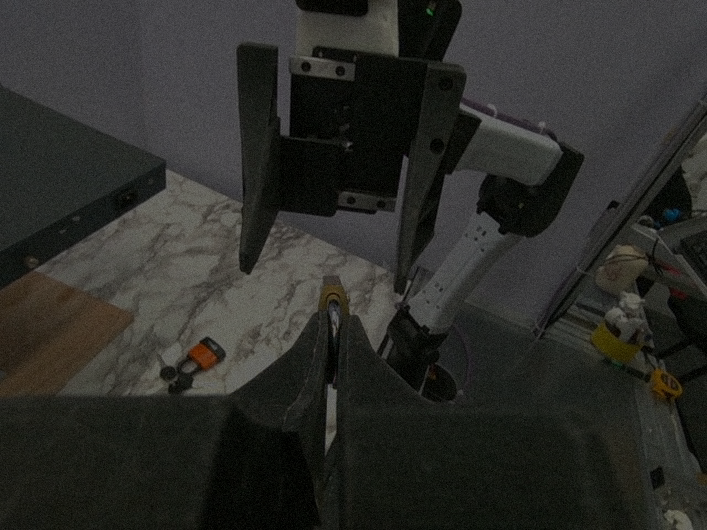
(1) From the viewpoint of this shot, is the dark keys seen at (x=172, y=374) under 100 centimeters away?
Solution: yes
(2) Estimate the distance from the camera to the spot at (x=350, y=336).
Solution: 11.8 centimeters
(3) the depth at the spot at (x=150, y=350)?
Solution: 69.1 centimeters
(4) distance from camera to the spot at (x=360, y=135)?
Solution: 25.8 centimeters
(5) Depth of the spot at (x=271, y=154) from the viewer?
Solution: 23.6 centimeters
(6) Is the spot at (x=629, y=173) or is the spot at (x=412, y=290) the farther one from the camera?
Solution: the spot at (x=412, y=290)
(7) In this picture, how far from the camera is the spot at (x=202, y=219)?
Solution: 96.5 centimeters
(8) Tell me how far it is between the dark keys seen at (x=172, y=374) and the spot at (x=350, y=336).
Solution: 63.0 centimeters
